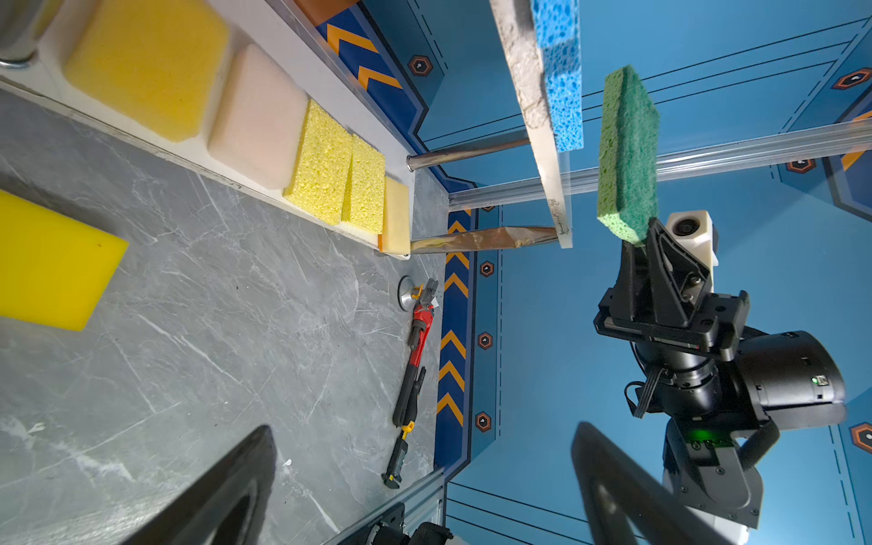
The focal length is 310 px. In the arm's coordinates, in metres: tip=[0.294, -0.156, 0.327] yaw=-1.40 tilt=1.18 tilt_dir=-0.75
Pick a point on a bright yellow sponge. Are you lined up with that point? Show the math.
Bright yellow sponge: at (364, 191)
Where the gripper would land if lowered vertically: (55, 366)
Error right in the picture ≈ 0.255 m
Error up in the picture ≈ 0.200 m
Picture right, in the arm's axes = (cos(yaw), sin(yaw)) = (cos(-1.40), sin(-1.40)) = (0.170, -0.985)
Picture up, in the arm's axes = (-sin(yaw), cos(yaw)) = (0.985, 0.170)
Move = error right × picture right + error up × picture up = 0.255 × (0.170, -0.985) + 0.200 × (0.985, 0.170) = (0.240, -0.217) m
Goal = tip + move = (0.294, -0.156) + (0.240, -0.217) = (0.534, -0.373) m
Distance to move = √(0.240² + (-0.217)²) = 0.324 m
Lined up (within 0.02 m)? 0.324 ≥ 0.02, so no
